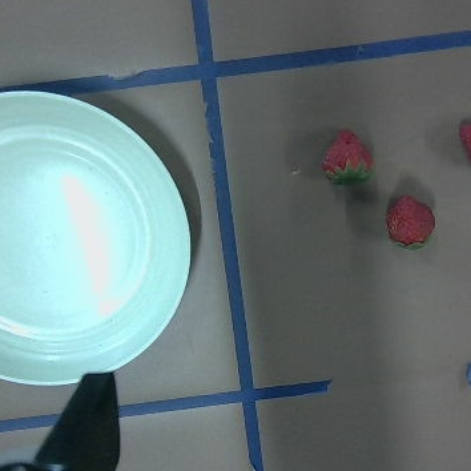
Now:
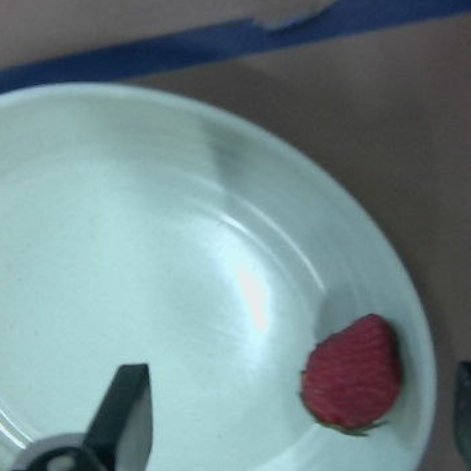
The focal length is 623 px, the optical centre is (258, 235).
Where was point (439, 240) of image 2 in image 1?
[191, 180]
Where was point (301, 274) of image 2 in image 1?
[127, 193]
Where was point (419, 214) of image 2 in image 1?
[182, 167]
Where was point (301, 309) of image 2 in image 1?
[127, 213]
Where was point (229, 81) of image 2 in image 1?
[97, 101]
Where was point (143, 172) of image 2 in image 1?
[53, 139]
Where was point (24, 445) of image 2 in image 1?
out of view
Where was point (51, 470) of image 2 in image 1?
on the gripper
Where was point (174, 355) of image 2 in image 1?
[60, 243]
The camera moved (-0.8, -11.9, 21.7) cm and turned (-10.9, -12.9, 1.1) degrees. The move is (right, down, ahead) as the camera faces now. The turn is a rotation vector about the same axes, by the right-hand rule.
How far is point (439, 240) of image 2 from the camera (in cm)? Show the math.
Same point in image 1: (191, 180)
Lens distortion: small
Without the rotation = (191, 180) rotated by (10.9, 12.9, -1.1) degrees = (330, 56)
Shift in y = 56 − 240 = -184 px
Pixels from centre = 56 − 235 = -179 px
Depth = (focal length × move down − pixels from centre × move ahead) ÷ shift = (623 × (-11.9) − (-179) × 21.7) ÷ (-184) = (-7413.7 − (-3884.3)) ÷ (-184) = -3529.4 ÷ (-184) = 19.2 cm
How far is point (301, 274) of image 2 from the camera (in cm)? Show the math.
Same point in image 1: (127, 193)
Lens distortion: small
Without the rotation = (127, 193) rotated by (10.9, 12.9, -1.1) degrees = (266, 74)
Shift in y = 74 − 274 = -200 px
Pixels from centre = 74 − 235 = -161 px
Depth = (focal length × move down − pixels from centre × move ahead) ÷ shift = (623 × (-11.9) − (-161) × 21.7) ÷ (-200) = (-7413.7 − (-3493.7)) ÷ (-200) = -3920 ÷ (-200) = 19.6 cm
